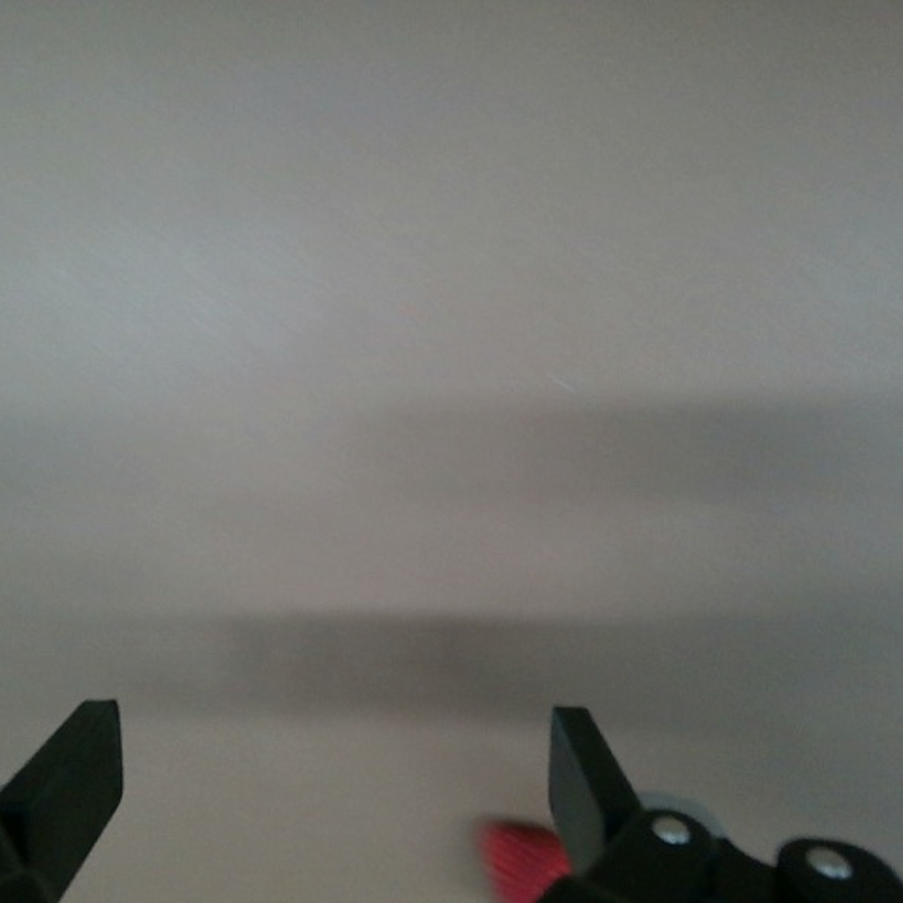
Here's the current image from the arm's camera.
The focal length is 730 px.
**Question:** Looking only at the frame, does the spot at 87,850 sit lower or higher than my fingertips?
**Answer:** Lower

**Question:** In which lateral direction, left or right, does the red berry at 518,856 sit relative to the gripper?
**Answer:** Right

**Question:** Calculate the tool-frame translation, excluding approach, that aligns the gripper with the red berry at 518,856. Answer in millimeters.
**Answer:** 52 millimeters right, 76 millimeters down

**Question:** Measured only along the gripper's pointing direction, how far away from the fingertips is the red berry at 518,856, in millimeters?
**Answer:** Roughly 58 millimeters

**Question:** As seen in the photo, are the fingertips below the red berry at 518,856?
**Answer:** No

